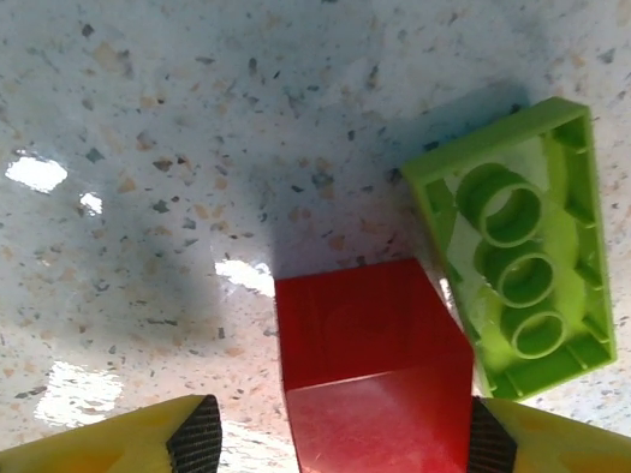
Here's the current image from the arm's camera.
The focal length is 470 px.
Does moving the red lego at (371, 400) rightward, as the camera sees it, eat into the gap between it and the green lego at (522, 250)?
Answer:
yes
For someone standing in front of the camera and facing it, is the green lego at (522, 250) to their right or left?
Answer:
left
